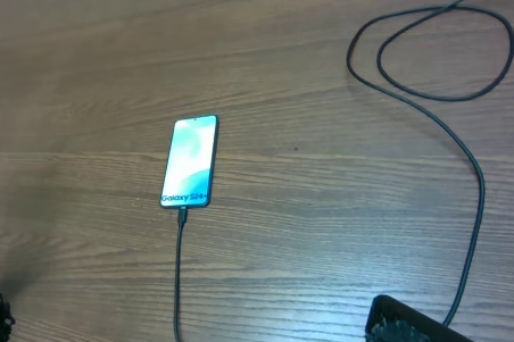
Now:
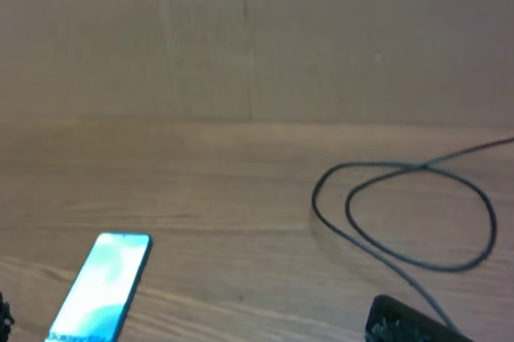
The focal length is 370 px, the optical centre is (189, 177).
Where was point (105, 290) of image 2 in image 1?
[192, 161]
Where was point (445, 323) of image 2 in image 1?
[453, 141]
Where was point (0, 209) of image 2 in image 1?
[87, 117]
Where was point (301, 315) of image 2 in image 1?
[344, 153]
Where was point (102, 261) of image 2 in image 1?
[184, 141]
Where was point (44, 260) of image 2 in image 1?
[138, 149]
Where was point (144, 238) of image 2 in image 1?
[212, 118]
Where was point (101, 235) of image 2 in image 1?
[177, 122]
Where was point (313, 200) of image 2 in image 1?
[347, 59]
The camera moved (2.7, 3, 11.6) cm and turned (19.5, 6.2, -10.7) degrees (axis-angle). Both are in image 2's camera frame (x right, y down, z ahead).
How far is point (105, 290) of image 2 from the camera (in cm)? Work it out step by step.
Same point in image 1: (192, 161)
Lens distortion: small
Without the rotation = (192, 161) rotated by (-19.5, -6.2, 10.7) degrees = (142, 287)
Disparity in x = 142 - 105 = 37 px
Pixels from centre = 142 - 189 = -47 px
Depth = (focal length * move right - pixels from centre * move ahead) / disparity = (370 * 2.7 - (-47) * 11.6) / 37 = (999 - (-545.2)) / 37 = 1544.2 / 37 = 41.7 cm
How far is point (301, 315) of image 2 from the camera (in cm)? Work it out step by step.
Same point in image 1: (344, 153)
Lens distortion: small
Without the rotation = (344, 153) rotated by (-19.5, -6.2, 10.7) degrees = (295, 306)
Disparity in y = 306 - 315 = -9 px, too small to triangulate
Estimated depth ~ 35.7 cm
